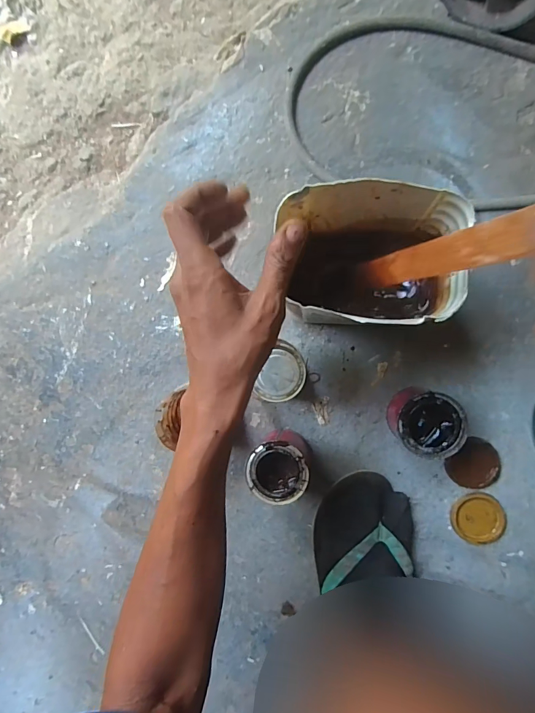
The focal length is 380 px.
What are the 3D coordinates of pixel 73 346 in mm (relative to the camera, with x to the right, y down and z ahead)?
(-287, -14, 563)

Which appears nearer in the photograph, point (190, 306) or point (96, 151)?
point (190, 306)

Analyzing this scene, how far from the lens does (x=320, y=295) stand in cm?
47.0

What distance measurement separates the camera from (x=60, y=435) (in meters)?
0.56

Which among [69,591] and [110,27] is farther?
[110,27]

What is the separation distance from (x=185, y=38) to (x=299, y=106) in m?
0.29

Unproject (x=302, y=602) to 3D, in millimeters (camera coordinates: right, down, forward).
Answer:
(46, 323, 501)

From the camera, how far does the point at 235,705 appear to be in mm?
463

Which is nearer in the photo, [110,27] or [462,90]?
[462,90]

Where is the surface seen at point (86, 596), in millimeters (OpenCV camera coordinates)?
(-266, 352, 558)

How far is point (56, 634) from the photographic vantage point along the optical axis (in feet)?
1.85

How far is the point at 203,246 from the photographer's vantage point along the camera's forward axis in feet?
0.85

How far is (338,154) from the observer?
50.3 centimetres

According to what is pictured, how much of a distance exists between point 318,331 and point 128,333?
0.27 meters

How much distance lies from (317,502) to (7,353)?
20.08 inches

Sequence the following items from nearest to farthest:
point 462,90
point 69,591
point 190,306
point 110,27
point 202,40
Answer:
point 190,306
point 462,90
point 69,591
point 202,40
point 110,27

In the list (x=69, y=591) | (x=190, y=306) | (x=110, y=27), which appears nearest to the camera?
(x=190, y=306)

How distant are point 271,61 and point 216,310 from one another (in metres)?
0.45

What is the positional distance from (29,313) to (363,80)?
1.876 feet

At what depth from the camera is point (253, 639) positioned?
0.50 meters

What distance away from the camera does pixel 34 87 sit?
27.67 inches

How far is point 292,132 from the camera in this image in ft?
1.64

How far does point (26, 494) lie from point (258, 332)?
20.57 inches
